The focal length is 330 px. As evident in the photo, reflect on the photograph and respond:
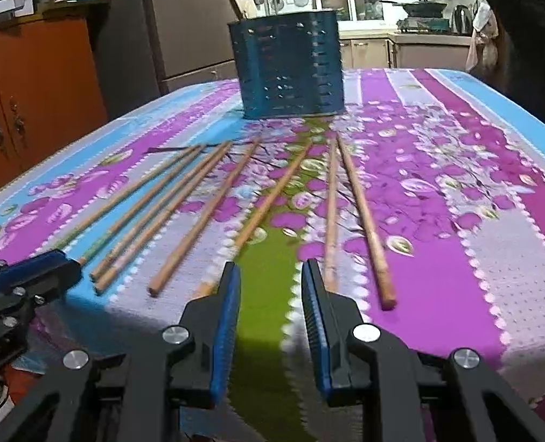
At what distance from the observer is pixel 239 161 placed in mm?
313

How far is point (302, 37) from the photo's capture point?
36.1 cm

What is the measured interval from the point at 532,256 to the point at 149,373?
19.2 cm

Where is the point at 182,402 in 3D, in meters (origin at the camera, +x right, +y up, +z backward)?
(-0.021, -0.044, -0.068)

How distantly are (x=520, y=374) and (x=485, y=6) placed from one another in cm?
169.2

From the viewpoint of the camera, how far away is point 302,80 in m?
0.40

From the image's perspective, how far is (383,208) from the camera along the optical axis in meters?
0.21

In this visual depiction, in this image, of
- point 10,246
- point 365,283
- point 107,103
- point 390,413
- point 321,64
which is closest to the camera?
point 390,413

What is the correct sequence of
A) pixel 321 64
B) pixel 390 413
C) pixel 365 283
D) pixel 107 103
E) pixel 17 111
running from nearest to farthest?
pixel 390 413 < pixel 365 283 < pixel 321 64 < pixel 17 111 < pixel 107 103

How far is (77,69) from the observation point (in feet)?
2.93

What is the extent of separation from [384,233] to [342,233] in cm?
2.5

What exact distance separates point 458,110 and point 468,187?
0.23 m

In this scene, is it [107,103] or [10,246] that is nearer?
[10,246]

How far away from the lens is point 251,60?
15.65 inches

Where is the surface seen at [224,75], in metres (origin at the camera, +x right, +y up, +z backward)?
(-0.204, 0.613, -1.284)

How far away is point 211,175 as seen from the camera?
29.7 centimetres

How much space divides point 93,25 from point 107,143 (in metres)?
0.91

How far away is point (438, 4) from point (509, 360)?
2.46 m

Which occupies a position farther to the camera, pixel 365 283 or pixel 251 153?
pixel 251 153

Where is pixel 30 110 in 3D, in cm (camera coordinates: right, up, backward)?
(-73.2, 31.6, -75.7)

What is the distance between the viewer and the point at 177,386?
67mm

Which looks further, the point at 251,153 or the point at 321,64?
the point at 321,64

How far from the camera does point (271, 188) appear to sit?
260 mm
